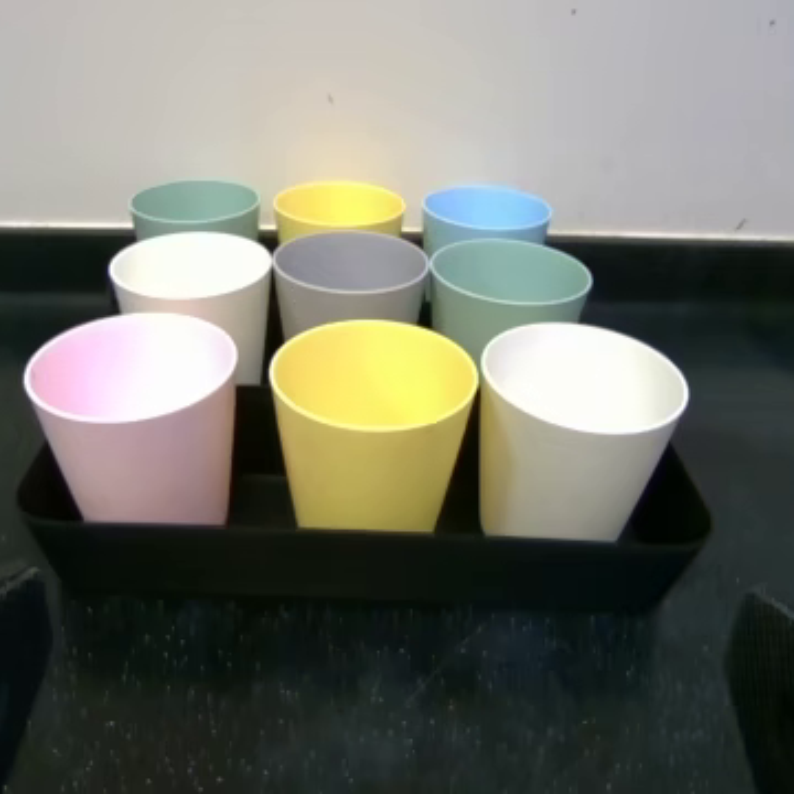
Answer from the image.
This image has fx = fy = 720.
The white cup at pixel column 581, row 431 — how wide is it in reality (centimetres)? Around 6.5cm across.
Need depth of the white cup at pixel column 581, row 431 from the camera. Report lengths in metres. Roughly 0.234m from the viewpoint.
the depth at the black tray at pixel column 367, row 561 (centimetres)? About 26.4cm from the camera.
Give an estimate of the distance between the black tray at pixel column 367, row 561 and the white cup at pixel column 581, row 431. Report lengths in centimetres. Just about 9.0cm.
